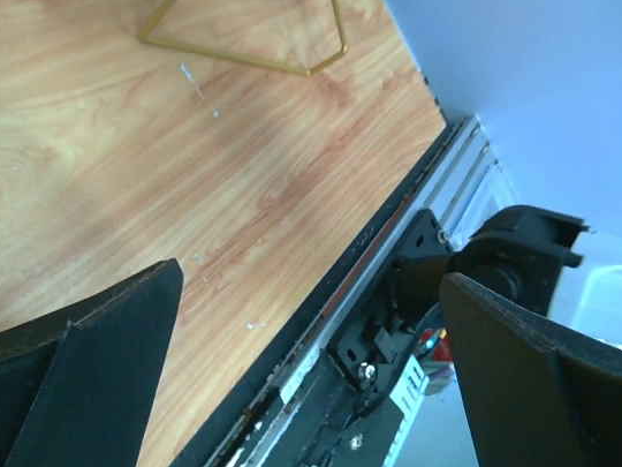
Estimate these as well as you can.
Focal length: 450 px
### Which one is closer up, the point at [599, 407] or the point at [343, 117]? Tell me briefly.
The point at [599, 407], I think.

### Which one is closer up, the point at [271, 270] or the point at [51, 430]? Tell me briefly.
The point at [51, 430], I think.

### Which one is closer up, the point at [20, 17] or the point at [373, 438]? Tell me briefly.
The point at [20, 17], I think.

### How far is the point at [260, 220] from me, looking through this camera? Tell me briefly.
Roughly 12.7 inches from the viewpoint.

